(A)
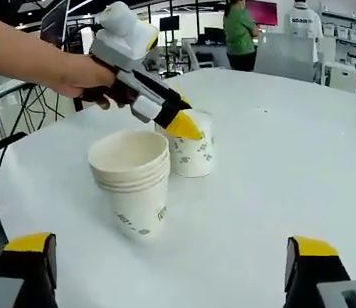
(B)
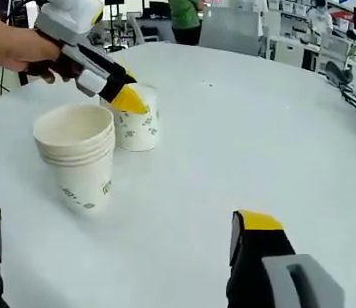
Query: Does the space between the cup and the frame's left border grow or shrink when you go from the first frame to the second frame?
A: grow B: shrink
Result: B
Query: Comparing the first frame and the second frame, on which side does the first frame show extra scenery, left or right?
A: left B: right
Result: A
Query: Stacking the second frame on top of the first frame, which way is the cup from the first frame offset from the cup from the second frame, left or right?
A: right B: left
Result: A
